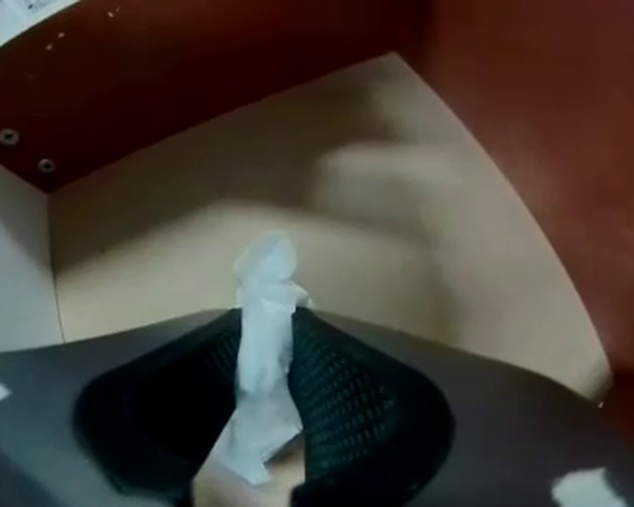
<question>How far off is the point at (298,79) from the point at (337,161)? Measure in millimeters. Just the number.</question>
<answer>61</answer>
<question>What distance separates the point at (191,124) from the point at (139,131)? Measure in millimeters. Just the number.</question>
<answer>32</answer>
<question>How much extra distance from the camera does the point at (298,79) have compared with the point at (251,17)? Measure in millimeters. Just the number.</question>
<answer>52</answer>
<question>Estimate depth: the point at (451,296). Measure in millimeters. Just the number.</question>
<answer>145</answer>
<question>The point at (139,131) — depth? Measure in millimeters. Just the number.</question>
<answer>133</answer>
